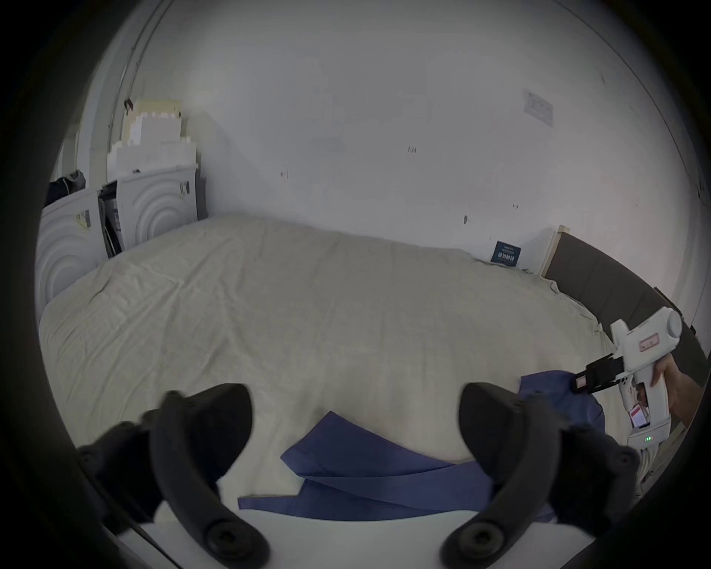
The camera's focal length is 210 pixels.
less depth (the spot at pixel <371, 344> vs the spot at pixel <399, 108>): The spot at pixel <371, 344>.
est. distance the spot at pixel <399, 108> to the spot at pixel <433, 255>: 73 centimetres.
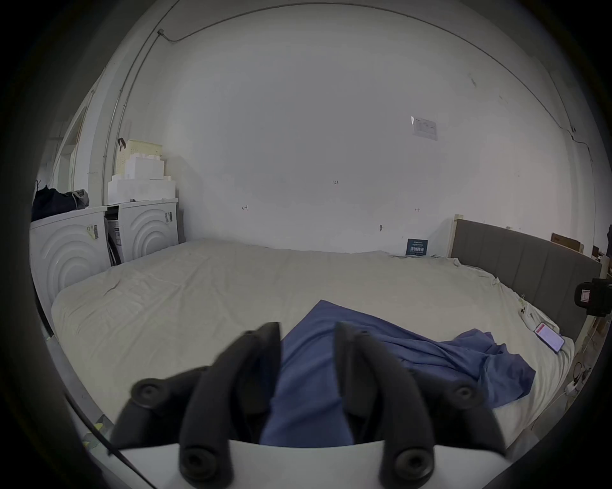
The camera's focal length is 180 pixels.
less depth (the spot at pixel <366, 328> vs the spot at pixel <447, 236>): The spot at pixel <366, 328>.
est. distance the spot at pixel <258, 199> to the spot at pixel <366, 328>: 110 centimetres.
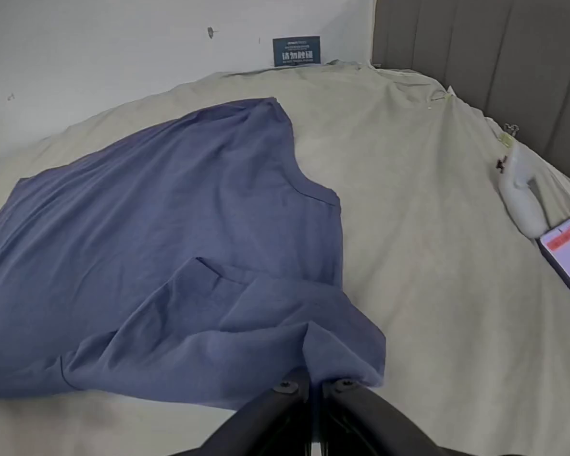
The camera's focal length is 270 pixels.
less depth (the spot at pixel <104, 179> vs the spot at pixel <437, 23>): The spot at pixel <104, 179>.
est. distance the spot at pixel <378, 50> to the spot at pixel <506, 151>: 67 centimetres.
